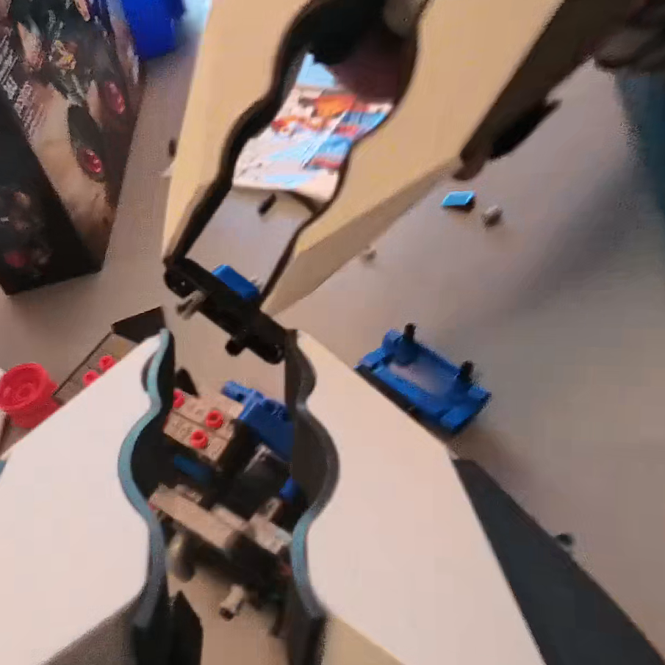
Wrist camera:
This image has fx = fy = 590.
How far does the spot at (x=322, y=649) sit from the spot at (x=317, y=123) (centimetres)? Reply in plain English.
Straight-line distance, the spot at (x=317, y=123) to the spot at (x=322, y=649): 40.6 cm.

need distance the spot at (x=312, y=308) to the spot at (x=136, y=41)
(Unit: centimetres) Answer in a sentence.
A straight line from the spot at (x=312, y=308) to the spot at (x=136, y=41) would be 35.4 cm long.

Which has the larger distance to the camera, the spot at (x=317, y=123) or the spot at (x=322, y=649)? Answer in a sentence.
In terms of distance to the camera, between the spot at (x=317, y=123) and the spot at (x=322, y=649) the larger belongs to the spot at (x=317, y=123).

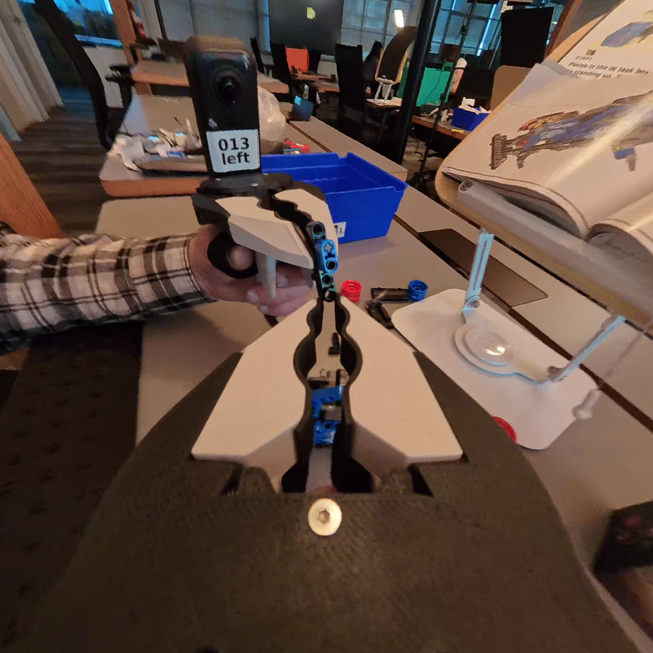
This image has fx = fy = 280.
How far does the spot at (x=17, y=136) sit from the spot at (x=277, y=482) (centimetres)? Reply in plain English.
Straight-line distance, the spot at (x=277, y=482) to the spot at (x=17, y=136): 490.6 cm.

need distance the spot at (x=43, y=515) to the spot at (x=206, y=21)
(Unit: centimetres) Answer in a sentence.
A straight line from the spot at (x=43, y=515) to the spot at (x=206, y=21) would be 732.4 cm long.

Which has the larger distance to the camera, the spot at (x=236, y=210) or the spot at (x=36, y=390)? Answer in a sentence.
In terms of distance to the camera, between the spot at (x=236, y=210) and the spot at (x=36, y=390) the larger belongs to the spot at (x=36, y=390).

